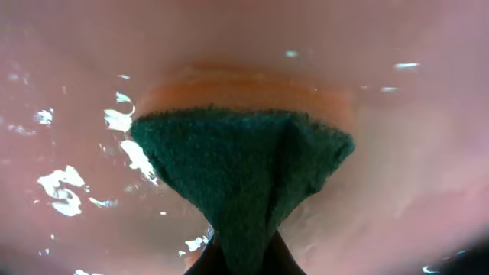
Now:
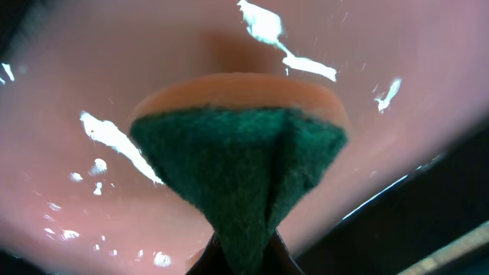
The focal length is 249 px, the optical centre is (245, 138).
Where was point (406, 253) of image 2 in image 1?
out of view
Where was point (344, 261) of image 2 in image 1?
out of view
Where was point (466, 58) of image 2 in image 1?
out of view
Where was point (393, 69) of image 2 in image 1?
out of view
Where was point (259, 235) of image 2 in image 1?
on the gripper
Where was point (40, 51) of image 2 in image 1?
out of view
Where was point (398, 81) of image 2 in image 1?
out of view
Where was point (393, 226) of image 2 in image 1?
out of view
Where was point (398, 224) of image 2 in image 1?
out of view
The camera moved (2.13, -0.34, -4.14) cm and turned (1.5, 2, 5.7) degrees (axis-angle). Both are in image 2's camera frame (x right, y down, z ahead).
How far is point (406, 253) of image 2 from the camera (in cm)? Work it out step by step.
In image 1: out of view, so can't triangulate
Depth ≈ 11.9 cm
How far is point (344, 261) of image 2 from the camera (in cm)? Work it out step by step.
In image 1: out of view, so can't triangulate
Depth ≈ 13.9 cm
